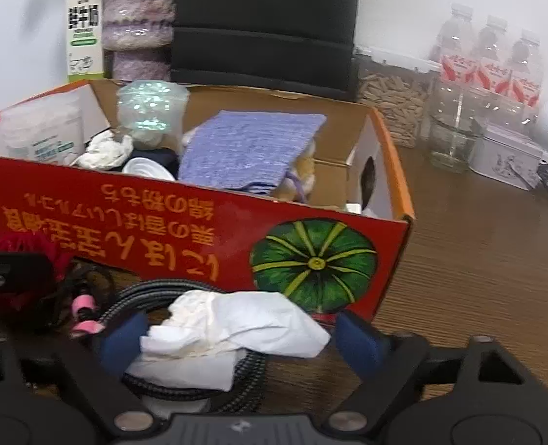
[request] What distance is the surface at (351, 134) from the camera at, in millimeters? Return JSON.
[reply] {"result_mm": 358}
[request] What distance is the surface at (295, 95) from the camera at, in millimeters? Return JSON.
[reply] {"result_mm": 348}
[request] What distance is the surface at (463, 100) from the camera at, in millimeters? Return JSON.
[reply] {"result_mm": 426}
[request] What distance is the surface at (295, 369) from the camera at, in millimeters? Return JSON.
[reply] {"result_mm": 165}
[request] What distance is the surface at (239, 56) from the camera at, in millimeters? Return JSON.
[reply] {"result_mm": 460}
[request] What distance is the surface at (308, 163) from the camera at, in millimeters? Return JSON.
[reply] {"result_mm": 279}
